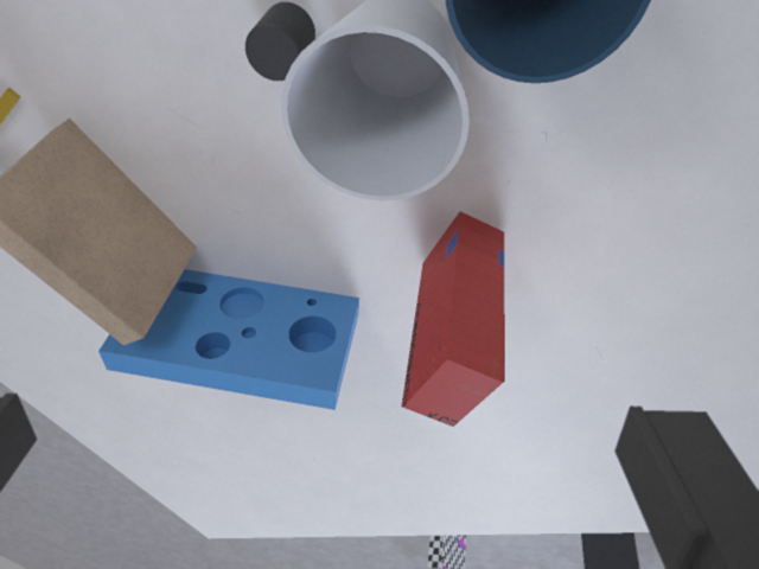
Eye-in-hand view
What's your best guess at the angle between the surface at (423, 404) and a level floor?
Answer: 0 degrees
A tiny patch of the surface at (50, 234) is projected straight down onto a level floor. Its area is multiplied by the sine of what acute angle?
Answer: 0 degrees
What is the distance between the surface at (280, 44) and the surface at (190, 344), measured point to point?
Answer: 24.3 cm
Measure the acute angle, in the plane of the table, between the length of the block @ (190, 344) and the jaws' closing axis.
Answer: 4 degrees
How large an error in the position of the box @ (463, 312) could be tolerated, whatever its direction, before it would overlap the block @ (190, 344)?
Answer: 7.2 cm
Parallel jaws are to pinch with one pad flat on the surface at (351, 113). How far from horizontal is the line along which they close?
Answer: 9 degrees
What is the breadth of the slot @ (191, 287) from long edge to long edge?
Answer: 1.2 cm
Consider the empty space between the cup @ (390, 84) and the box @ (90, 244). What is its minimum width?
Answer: 19.0 cm
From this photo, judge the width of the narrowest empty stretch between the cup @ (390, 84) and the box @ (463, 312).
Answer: 7.8 cm
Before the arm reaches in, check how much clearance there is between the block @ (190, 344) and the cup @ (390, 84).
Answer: 17.4 cm
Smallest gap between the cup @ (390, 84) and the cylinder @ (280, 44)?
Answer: 1.2 cm
